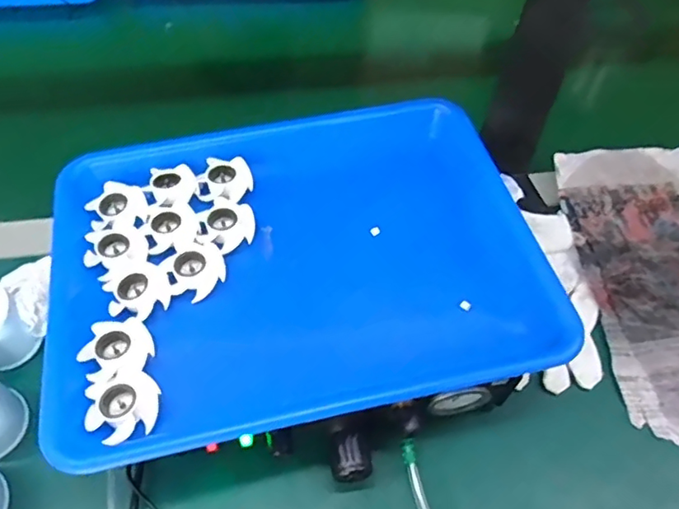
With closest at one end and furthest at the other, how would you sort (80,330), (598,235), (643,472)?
(80,330) → (643,472) → (598,235)

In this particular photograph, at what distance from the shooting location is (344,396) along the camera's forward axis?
0.36 metres

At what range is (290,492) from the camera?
1.242 feet

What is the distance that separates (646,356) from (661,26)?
0.76m

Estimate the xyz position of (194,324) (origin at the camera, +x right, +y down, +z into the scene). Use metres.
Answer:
(-0.099, 0.048, 0.379)

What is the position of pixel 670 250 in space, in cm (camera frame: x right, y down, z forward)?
(29.6, -0.3, 50.9)

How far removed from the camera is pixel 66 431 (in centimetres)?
32.1

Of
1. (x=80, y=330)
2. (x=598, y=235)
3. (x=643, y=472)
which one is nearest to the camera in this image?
(x=80, y=330)

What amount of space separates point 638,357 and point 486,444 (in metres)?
0.14

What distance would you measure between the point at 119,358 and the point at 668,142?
1.51 m

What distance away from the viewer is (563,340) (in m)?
0.36

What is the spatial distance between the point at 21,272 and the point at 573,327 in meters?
0.42

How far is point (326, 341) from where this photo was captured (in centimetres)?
38.8

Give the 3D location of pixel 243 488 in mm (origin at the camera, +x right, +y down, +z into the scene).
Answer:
(-66, 160, 379)

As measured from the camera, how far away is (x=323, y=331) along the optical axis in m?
0.39

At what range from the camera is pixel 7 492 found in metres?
0.37

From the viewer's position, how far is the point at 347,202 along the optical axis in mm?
440

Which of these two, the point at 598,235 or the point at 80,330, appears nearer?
the point at 80,330

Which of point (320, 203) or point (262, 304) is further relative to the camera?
point (320, 203)

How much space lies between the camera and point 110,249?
40.1cm

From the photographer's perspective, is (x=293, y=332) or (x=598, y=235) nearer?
(x=293, y=332)

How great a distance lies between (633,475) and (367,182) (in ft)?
0.94

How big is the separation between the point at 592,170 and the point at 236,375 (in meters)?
0.38
